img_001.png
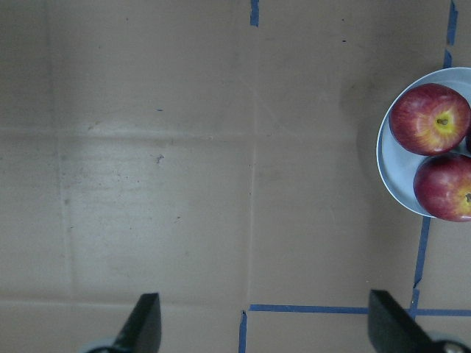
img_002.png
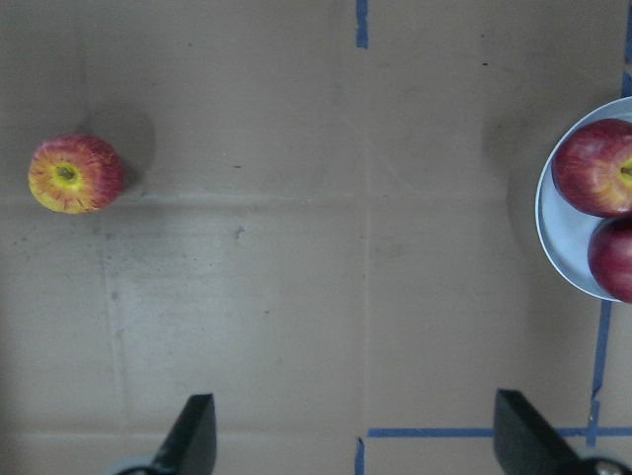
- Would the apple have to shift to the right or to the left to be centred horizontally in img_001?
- Left
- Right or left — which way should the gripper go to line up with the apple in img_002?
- Left
